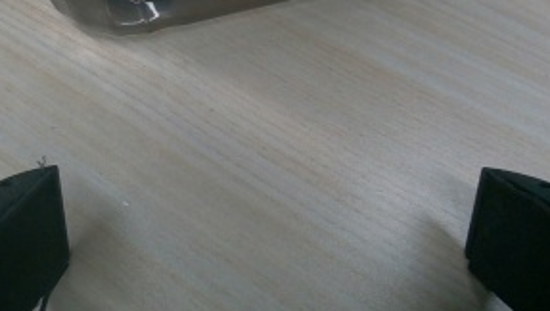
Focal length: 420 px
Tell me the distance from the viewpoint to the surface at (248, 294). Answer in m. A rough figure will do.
About 0.09 m from the camera.
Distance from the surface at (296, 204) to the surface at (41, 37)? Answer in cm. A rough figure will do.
Around 9 cm, point to point.
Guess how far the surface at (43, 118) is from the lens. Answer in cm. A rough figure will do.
11 cm from the camera.
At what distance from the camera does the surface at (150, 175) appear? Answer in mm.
Somewhere near 103 mm.
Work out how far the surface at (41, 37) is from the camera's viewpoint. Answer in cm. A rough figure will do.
12 cm or so.
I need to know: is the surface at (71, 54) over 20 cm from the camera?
No
